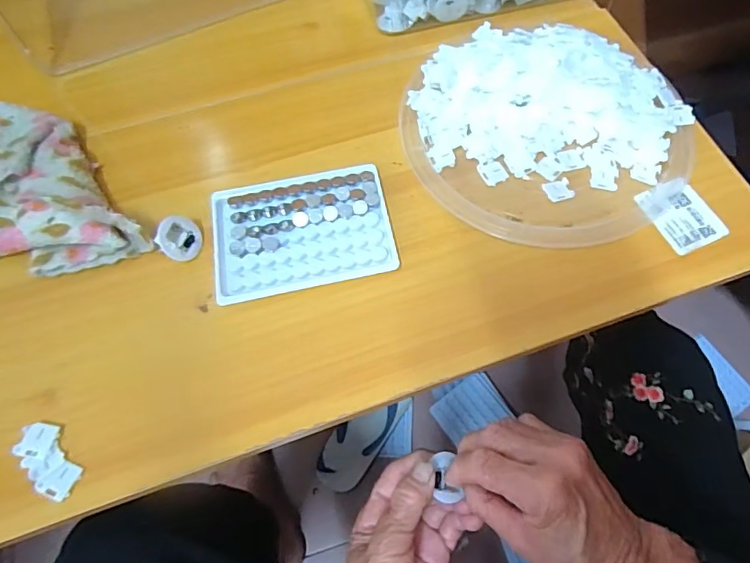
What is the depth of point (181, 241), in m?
0.34
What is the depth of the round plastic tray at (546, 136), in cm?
41.0
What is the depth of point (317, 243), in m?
0.36
